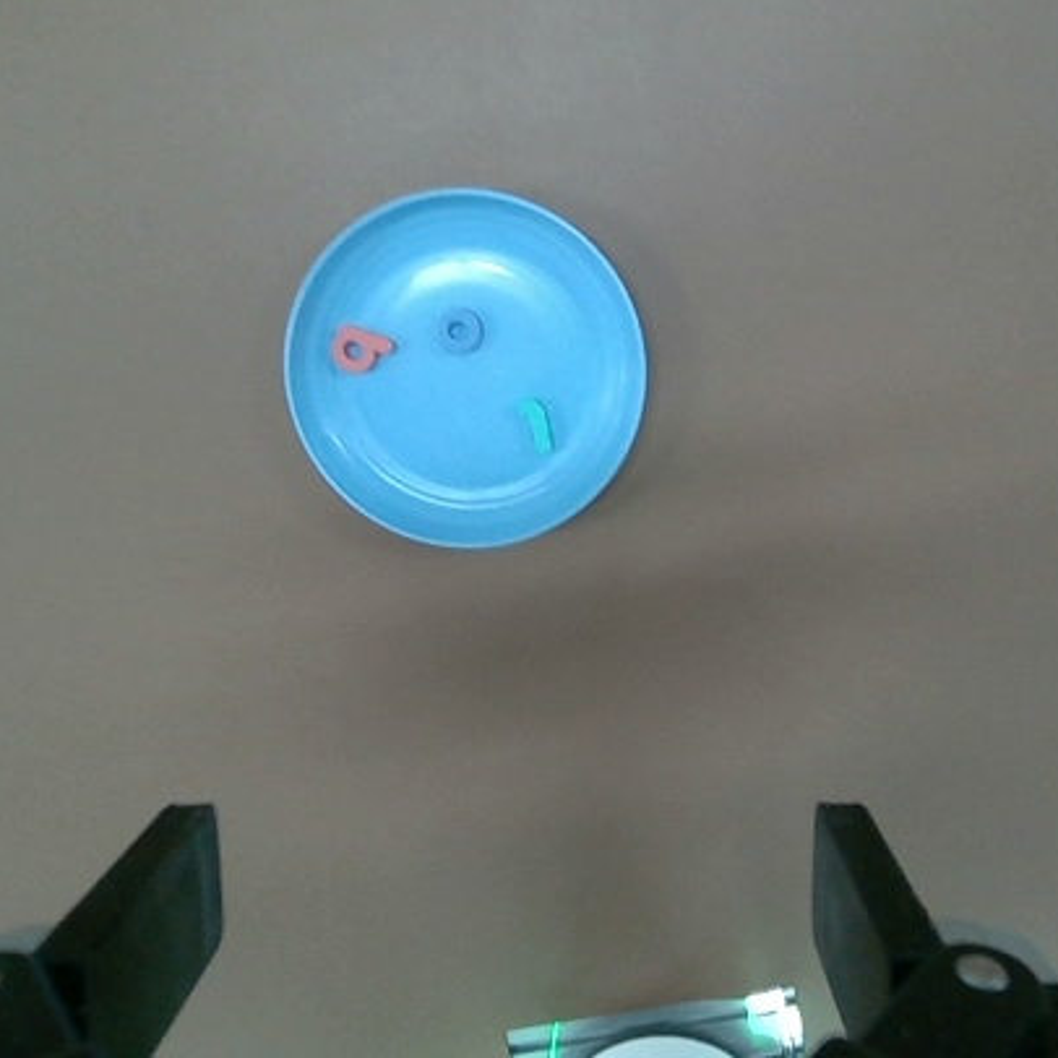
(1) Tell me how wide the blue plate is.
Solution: 19.9 cm.
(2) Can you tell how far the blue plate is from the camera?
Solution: 57.7 cm.
